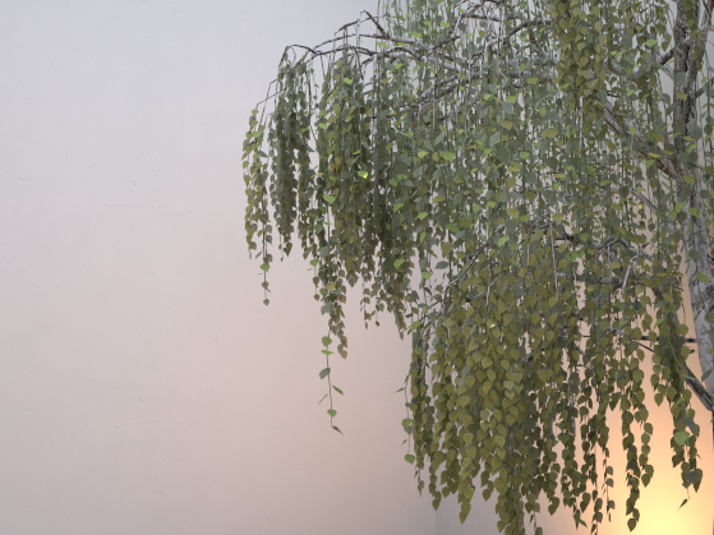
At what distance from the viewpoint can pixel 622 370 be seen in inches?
78.7

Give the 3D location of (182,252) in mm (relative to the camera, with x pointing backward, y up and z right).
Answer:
(-4733, 62, -702)

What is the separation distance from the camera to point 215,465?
4.65 metres

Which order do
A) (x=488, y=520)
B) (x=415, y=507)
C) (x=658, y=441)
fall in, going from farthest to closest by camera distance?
(x=415, y=507)
(x=488, y=520)
(x=658, y=441)

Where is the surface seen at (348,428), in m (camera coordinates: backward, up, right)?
(-4.96, -0.73, -0.02)

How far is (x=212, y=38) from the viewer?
4946mm

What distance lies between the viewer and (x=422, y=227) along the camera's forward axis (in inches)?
96.2

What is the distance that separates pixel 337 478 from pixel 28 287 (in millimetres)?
1499

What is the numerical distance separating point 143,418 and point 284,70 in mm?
2131

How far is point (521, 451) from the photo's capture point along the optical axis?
2.10m

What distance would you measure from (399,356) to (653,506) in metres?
1.66

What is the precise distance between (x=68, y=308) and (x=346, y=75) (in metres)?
2.18

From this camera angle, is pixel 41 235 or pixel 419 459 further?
pixel 41 235

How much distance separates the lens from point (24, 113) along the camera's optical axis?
4532 millimetres

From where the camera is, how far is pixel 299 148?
9.32 feet

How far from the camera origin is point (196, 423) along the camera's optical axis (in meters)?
4.64

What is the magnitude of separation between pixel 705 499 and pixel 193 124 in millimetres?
2684

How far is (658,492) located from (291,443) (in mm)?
1709

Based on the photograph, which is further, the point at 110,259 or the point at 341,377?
the point at 341,377

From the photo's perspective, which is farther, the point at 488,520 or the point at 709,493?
the point at 488,520

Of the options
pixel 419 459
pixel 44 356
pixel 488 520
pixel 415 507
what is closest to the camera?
pixel 419 459

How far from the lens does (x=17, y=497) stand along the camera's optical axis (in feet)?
14.1

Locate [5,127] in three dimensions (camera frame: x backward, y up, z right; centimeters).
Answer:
(-449, 53, -130)
